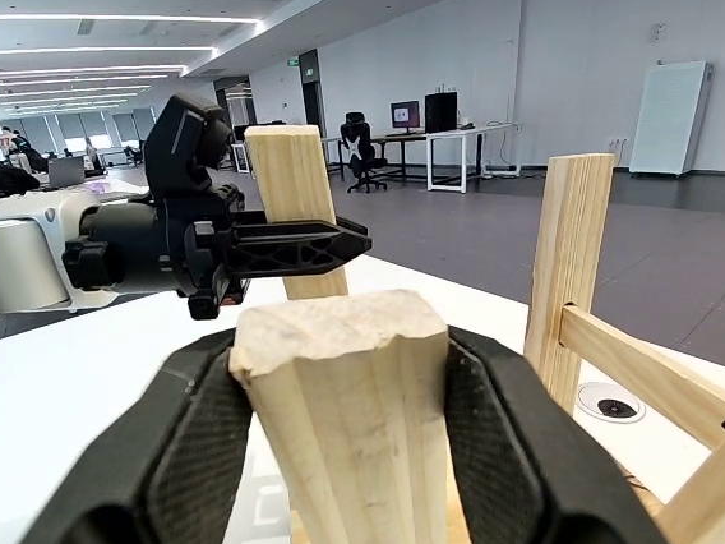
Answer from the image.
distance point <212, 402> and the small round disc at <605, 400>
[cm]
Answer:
40.5
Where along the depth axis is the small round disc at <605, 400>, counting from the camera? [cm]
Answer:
36.6
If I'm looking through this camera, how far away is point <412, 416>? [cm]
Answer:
8.9
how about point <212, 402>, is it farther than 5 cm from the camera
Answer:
Yes
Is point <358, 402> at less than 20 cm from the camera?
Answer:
Yes
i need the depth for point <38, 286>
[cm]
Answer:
19.2
